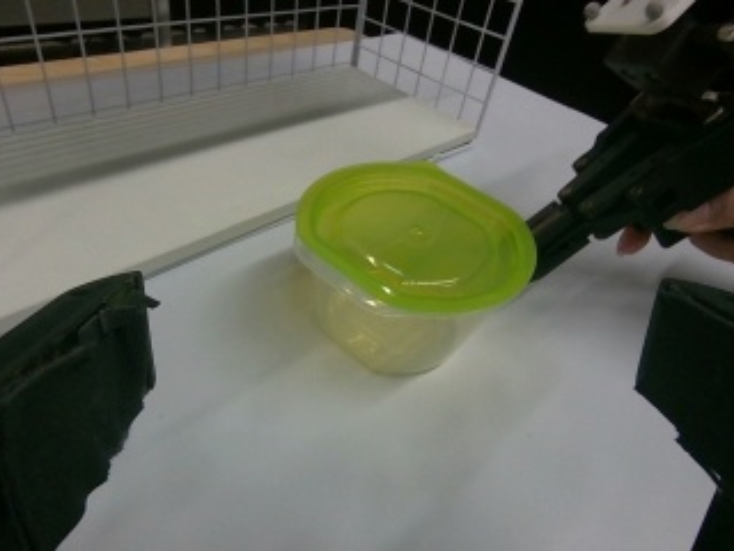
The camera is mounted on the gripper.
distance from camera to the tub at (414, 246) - 22.4 centimetres.
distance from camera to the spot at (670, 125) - 23.1 centimetres.
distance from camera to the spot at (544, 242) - 25.3 centimetres.
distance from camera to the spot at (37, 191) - 26.5 centimetres.
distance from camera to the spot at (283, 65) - 48.7 centimetres.
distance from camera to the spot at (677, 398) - 8.2 centimetres.
